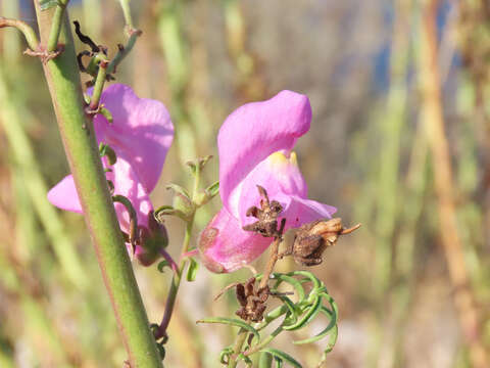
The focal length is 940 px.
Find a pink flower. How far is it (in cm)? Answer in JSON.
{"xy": [262, 167], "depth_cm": 16.6}
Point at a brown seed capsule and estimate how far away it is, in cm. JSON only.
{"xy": [316, 240], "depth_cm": 15.0}
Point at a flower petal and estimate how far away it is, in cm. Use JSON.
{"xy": [258, 137], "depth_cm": 16.3}
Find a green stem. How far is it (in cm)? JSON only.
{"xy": [182, 264], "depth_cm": 16.7}
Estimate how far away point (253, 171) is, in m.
0.166
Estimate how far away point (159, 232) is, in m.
0.172
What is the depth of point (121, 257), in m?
0.150
